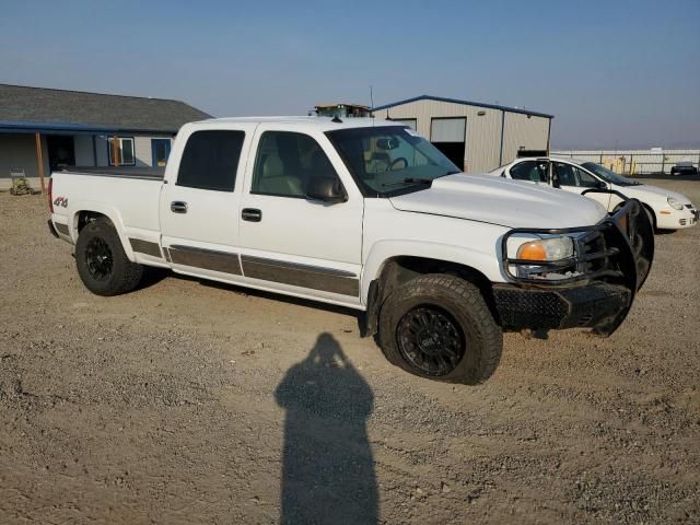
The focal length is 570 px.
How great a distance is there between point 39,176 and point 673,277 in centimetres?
2373

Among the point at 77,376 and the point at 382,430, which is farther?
the point at 77,376

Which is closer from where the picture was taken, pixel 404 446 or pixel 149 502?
pixel 149 502

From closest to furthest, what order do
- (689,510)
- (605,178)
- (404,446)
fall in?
(689,510) < (404,446) < (605,178)

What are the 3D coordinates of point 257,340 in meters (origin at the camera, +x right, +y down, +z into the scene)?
(-0.84, 0.71, 5.16)

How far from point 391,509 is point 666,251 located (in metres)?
8.39

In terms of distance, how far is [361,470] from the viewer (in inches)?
125

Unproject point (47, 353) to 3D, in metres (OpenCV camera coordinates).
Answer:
(-2.58, 0.78, 4.85)

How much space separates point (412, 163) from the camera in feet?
16.7

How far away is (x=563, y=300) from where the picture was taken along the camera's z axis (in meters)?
3.65

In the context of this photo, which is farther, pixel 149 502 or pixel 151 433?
pixel 151 433

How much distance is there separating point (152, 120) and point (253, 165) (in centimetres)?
2643

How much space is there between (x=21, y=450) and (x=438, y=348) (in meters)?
2.77

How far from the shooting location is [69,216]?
6.50m

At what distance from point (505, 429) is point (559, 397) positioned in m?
0.67

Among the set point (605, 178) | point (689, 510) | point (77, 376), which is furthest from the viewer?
point (605, 178)

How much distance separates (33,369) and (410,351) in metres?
3.00

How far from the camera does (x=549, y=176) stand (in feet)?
37.5

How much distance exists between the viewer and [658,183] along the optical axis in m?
29.8

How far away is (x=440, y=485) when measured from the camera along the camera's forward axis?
3.04 metres

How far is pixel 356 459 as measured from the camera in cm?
329

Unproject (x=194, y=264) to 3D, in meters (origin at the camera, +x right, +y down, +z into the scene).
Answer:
(-1.50, 0.02, 5.46)

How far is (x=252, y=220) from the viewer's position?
493 centimetres
